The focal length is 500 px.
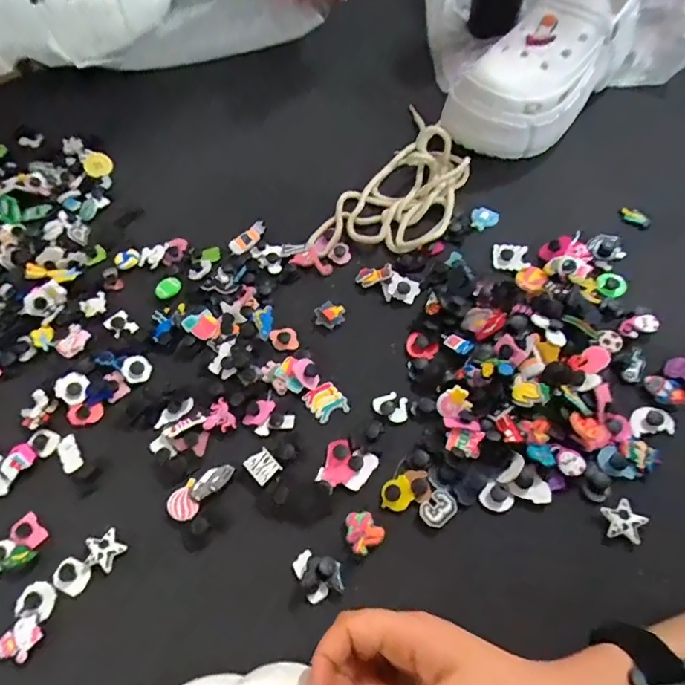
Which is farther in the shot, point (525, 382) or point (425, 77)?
point (425, 77)

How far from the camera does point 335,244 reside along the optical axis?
18.93 inches

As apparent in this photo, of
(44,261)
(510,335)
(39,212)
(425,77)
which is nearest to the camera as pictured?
(510,335)

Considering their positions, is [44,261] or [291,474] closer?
[291,474]

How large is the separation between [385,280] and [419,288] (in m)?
0.031

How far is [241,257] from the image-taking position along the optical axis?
18.99 inches

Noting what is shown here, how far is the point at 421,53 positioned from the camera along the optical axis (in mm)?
650

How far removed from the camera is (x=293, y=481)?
371 mm

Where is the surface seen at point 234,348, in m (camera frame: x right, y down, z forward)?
(-0.092, 0.005, 0.428)

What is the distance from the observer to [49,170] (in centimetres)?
57.3

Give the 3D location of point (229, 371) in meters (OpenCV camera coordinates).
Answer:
(-0.094, 0.024, 0.419)

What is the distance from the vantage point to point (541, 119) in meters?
0.491

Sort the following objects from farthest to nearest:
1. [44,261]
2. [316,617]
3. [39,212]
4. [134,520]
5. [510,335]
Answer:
[39,212], [44,261], [510,335], [134,520], [316,617]

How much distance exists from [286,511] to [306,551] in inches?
1.24

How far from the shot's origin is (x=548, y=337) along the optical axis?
39.6 cm

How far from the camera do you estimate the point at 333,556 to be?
0.343 metres

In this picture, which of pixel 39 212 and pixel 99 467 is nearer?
pixel 99 467

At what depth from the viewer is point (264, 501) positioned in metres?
0.366

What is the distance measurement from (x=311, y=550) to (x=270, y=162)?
59.8 cm

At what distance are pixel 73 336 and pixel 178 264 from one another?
0.114m

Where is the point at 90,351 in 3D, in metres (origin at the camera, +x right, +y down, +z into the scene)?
(-0.224, 0.008, 0.446)

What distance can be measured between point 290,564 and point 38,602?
6.89 inches

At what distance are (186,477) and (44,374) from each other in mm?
170
